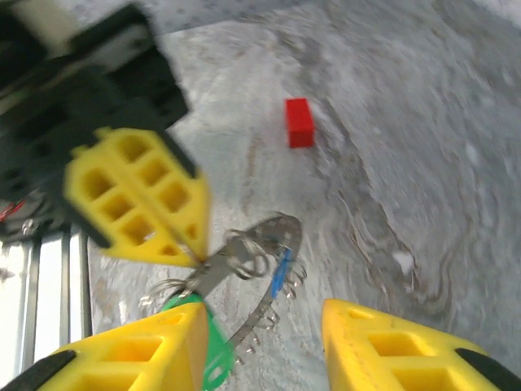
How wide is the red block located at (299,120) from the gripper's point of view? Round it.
3 cm
